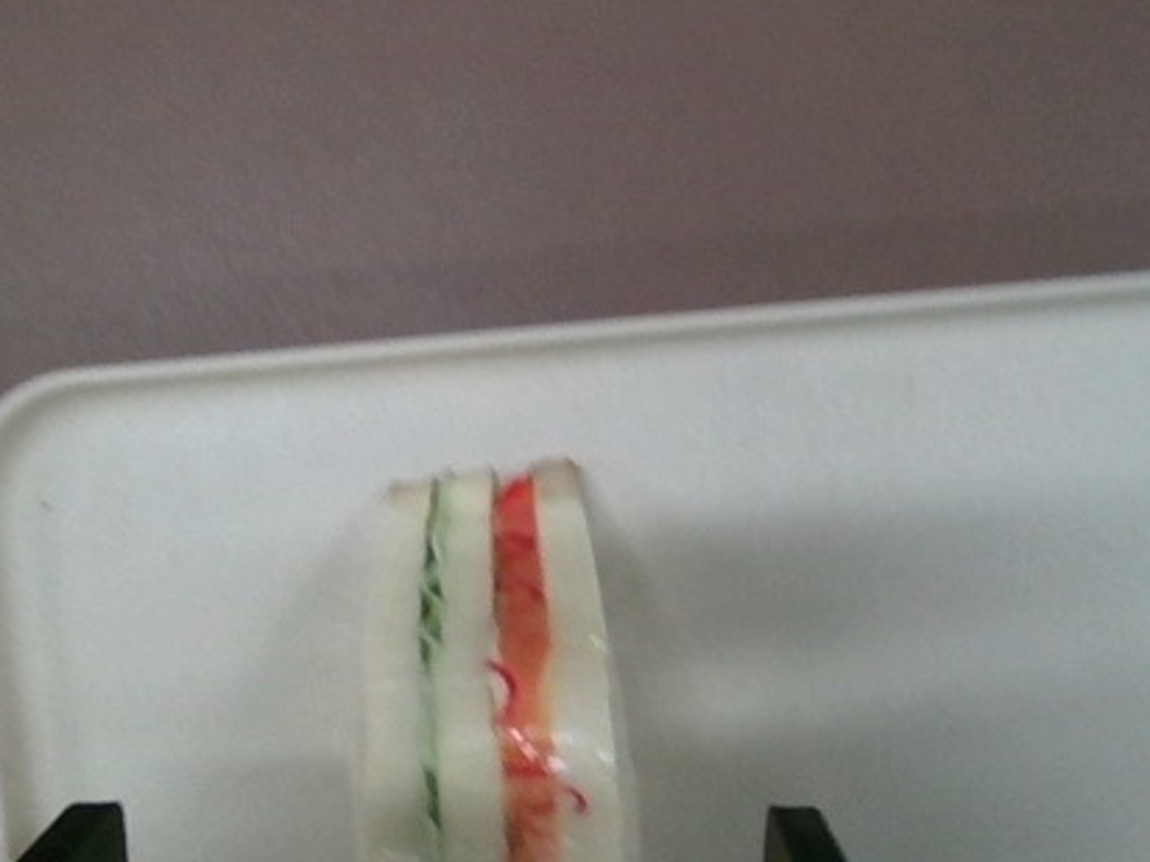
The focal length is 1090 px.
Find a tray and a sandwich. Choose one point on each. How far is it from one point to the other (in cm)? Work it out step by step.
Tray: pixel (1031, 573), depth ≈ 27.0 cm
Sandwich: pixel (487, 771), depth ≈ 18.7 cm
Gap in the image plane ≈ 13.5 cm
Depth gap = 27.0 − 18.7 = 8.3 cm
Straight-line distance = √(gap in the image plane² + depth gap²) = √(13.5² + 8.3²) = 15.8 cm
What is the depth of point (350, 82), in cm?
26.2
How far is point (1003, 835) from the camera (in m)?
0.274
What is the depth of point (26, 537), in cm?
26.4
